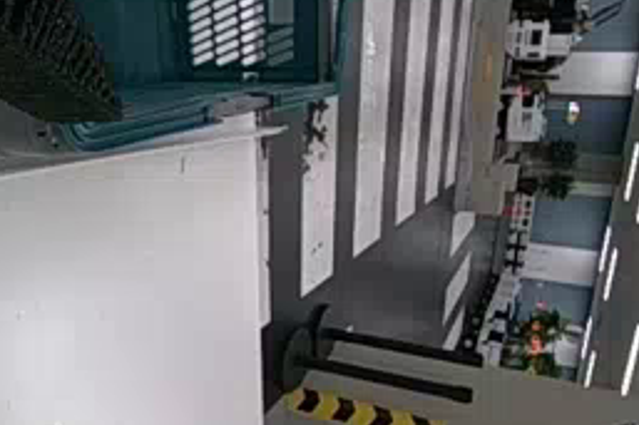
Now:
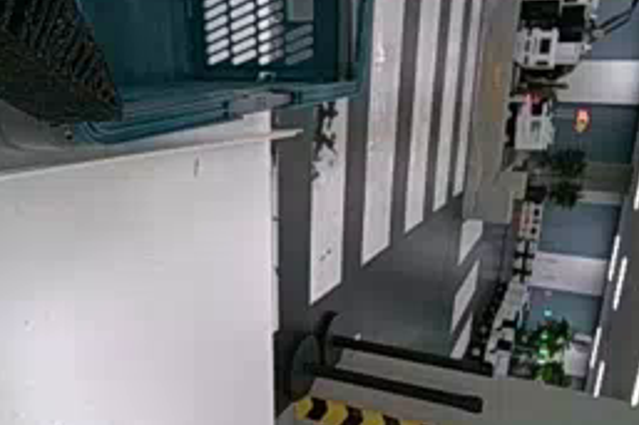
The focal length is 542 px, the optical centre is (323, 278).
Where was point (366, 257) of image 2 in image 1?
[358, 249]
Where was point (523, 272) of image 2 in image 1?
[515, 263]
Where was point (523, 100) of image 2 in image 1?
[514, 92]
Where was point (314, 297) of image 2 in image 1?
[305, 289]
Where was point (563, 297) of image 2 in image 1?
[554, 287]
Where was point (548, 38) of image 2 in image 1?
[539, 30]
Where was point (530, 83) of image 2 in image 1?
[522, 74]
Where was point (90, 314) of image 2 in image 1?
[81, 309]
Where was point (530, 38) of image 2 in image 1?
[522, 30]
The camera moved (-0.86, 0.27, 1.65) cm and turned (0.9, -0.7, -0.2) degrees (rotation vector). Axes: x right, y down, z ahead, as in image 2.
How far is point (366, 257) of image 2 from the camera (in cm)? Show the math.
Match in image 1: (358, 249)
Lens distortion: small
Corrected for the turn = (358, 249) rotated by (-0.9, 0.7, 0.2) degrees = (365, 258)
Disparity in x = 365 - 366 = -1 px, too small to triangulate
Depth by eye ≈ 342.8 cm
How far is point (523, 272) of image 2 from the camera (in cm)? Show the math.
Match in image 1: (515, 263)
Lens distortion: small
Corrected for the turn = (515, 263) rotated by (-0.9, 0.7, 0.2) degrees = (522, 272)
Disparity in x = 522 - 523 = -1 px, too small to triangulate
Depth by eye ≈ 1447.0 cm
